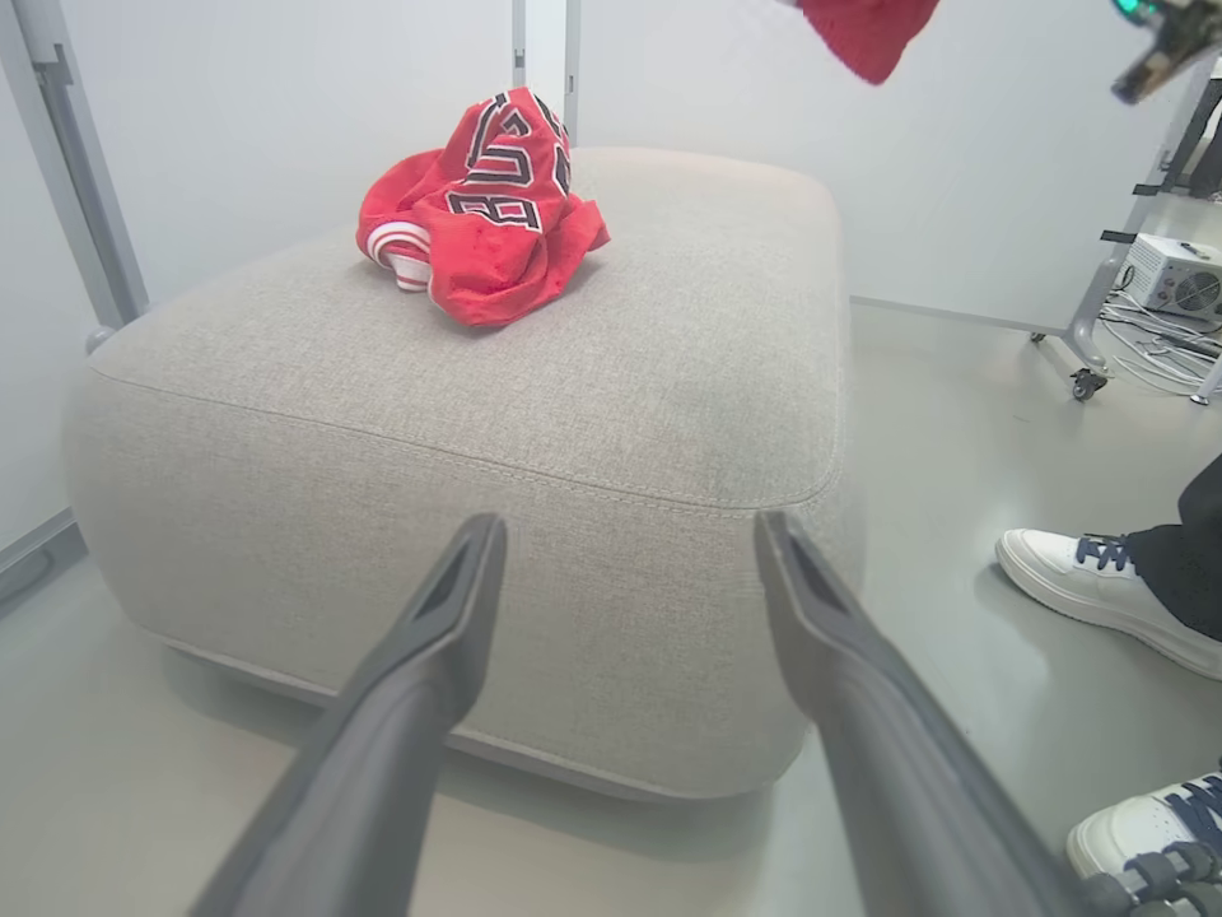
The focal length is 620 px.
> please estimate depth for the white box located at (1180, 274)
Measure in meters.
1.435 m
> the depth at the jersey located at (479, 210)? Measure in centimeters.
38.6 cm
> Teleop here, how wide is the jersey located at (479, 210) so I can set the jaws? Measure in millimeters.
138 mm
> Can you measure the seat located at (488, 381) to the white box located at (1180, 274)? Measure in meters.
1.803 m
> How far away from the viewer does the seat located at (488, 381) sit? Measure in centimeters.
34.6 cm
